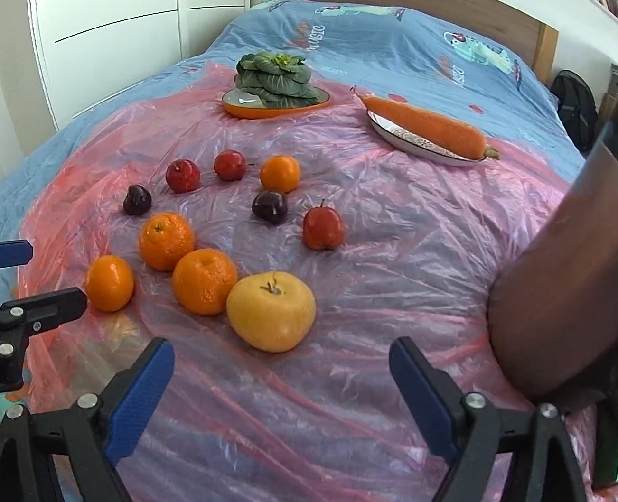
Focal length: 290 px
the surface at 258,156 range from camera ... 0.303m
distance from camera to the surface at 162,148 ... 0.304m
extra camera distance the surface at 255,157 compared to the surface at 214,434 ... 0.175m
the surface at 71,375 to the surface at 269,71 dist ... 0.429m
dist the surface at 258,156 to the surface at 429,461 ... 0.311m
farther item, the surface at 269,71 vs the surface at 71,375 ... the surface at 269,71
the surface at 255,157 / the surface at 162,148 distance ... 0.119m
